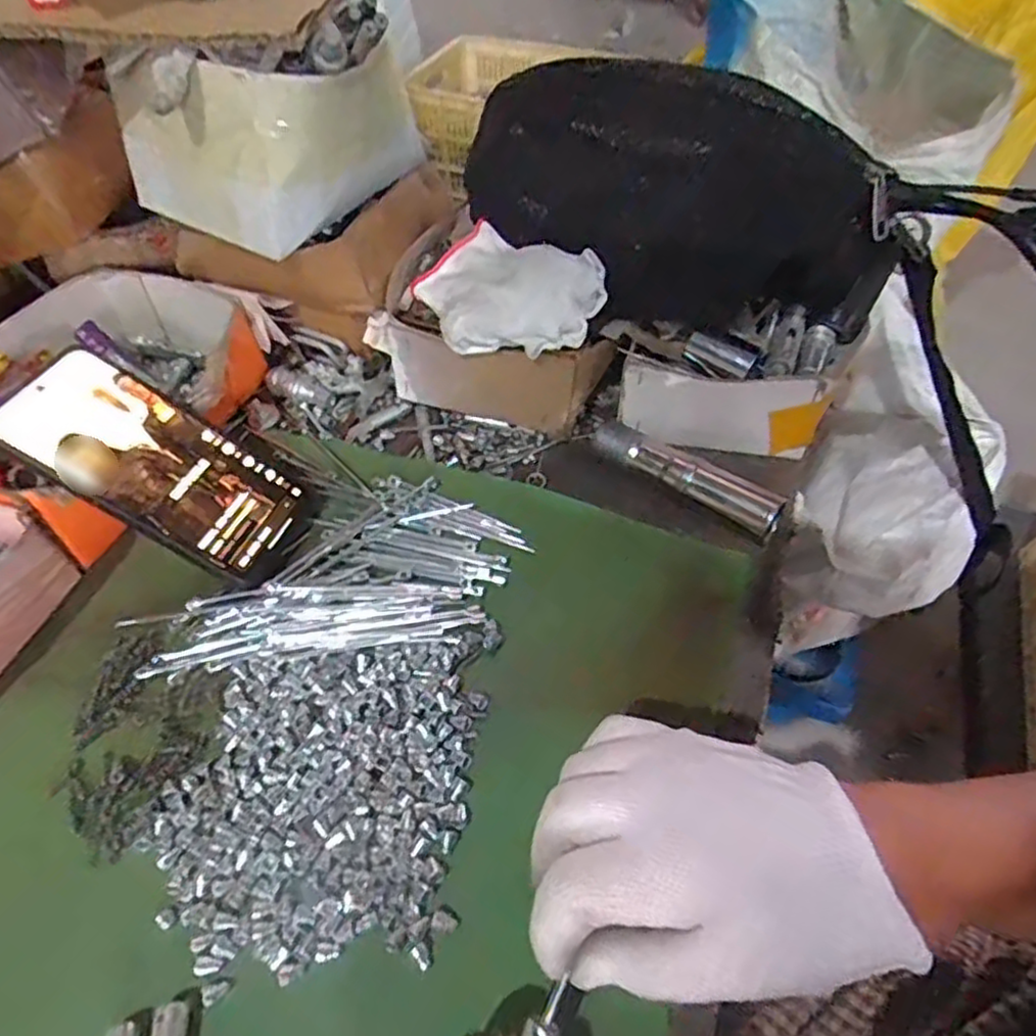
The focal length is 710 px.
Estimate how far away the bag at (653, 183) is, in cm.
45.4
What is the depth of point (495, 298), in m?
0.408
